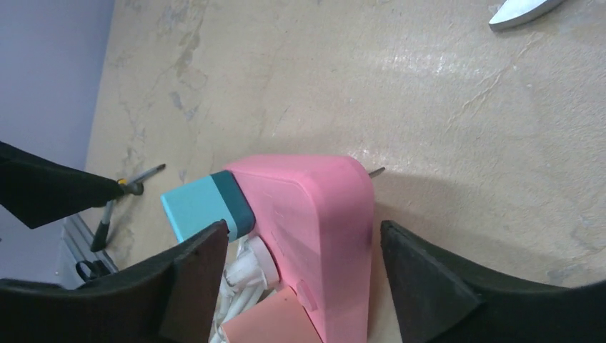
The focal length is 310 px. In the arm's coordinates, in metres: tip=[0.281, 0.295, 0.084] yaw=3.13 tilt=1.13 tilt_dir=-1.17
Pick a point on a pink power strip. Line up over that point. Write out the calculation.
Pink power strip: pixel (308, 192)
Where the gripper would land: (304, 230)
Error right in the picture ≈ 0.020 m
Error up in the picture ≈ 0.015 m
Picture right, in the arm's axes = (cos(yaw), sin(yaw)) = (cos(3.13), sin(3.13)) = (-1.000, 0.012)
Picture up, in the arm's axes = (-sin(yaw), cos(yaw)) = (-0.012, -1.000)
Move = error right · picture right + error up · picture up = 0.020 · (-1.000, 0.012) + 0.015 · (-0.012, -1.000) = (-0.020, -0.015) m
Goal = tip + move = (0.281, 0.295) + (-0.020, -0.015) = (0.261, 0.280) m
Length of the move = √((-0.020)² + (-0.015)²) = 0.025 m
Already lined up (within 0.02 m)? 0.025 ≥ 0.02, so no
